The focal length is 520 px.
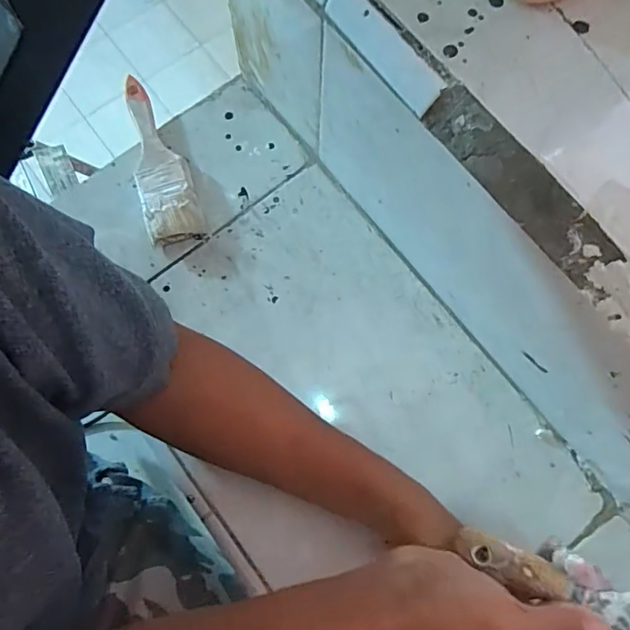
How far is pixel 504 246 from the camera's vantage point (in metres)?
0.330

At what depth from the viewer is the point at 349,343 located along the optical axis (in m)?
0.459

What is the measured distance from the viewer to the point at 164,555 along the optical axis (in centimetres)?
48.8

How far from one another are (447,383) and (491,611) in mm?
208

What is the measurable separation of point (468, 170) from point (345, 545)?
293 millimetres

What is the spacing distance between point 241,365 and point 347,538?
0.160m

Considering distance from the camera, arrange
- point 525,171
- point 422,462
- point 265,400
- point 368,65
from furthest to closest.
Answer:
point 422,462 > point 265,400 > point 368,65 > point 525,171

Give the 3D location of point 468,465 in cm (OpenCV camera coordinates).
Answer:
(13.0, 12.7, 43.8)

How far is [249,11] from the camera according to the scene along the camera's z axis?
0.423 meters

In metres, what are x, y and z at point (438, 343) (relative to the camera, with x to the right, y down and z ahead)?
(0.109, 0.025, 0.455)

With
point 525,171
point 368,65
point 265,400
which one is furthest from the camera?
point 265,400

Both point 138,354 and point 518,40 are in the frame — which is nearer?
point 518,40

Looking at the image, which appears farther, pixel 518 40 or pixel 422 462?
pixel 422 462

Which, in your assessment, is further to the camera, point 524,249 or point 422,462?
point 422,462

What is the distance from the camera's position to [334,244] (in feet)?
1.584

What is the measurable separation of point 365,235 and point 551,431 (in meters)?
0.237

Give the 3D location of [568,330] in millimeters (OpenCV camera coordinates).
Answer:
(160, 10, 325)

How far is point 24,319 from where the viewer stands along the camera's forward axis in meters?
0.242

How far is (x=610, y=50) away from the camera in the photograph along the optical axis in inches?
11.88

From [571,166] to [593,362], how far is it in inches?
4.91

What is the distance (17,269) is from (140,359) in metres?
0.122

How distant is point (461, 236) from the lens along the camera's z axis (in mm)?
374

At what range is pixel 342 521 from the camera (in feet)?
1.352
